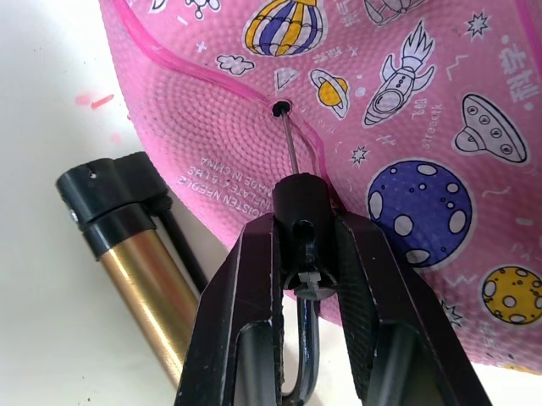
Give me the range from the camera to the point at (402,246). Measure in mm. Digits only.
82
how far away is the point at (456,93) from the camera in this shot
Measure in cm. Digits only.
7.5
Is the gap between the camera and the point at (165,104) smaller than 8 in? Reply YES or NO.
YES
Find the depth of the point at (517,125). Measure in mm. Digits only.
67
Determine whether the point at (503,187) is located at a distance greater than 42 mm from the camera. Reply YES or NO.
YES
